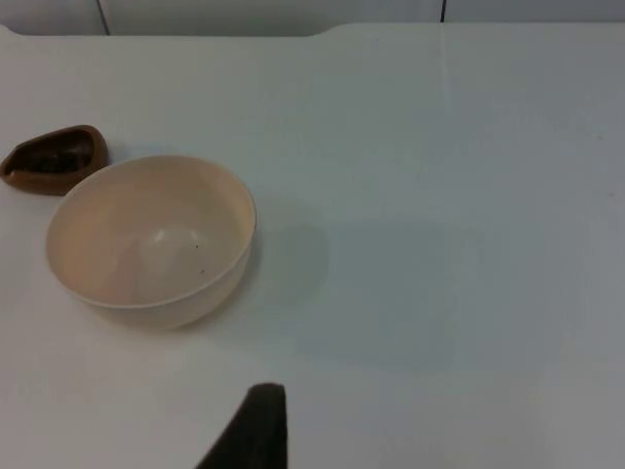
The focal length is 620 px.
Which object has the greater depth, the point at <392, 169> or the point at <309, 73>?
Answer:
the point at <309, 73>
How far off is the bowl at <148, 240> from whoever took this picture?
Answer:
0.509 metres
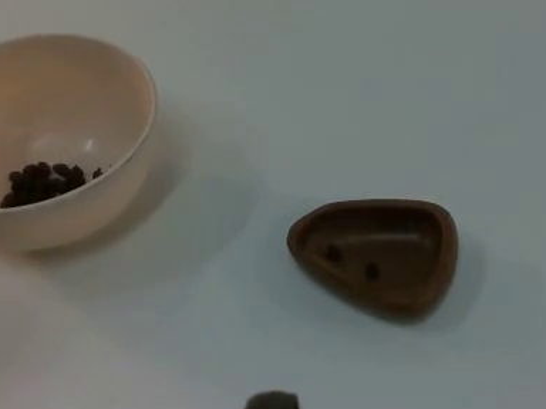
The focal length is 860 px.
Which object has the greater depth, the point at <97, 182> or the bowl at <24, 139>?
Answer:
the bowl at <24, 139>
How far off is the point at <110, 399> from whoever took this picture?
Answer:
0.444 metres
